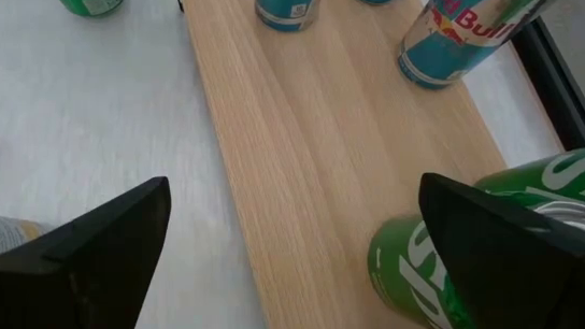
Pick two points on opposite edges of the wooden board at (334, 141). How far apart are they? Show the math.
Physical size ≈ 19.1 cm
Opposite edges: (227, 170), (473, 105)
Size in the image = √((473 - 227)² + (170 - 105)²) = 254 px
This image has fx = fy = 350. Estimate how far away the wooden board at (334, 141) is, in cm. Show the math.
Depth = focal length · physical size / size in the image = 350 · 19.1 / 254 = 26.3 cm
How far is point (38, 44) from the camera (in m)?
0.328
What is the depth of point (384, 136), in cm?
25.5
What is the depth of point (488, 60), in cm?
32.6
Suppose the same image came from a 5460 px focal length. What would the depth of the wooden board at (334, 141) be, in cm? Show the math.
Depth = focal length · physical size / size in the image = 5460 · 19.1 / 254 = 410.6 cm
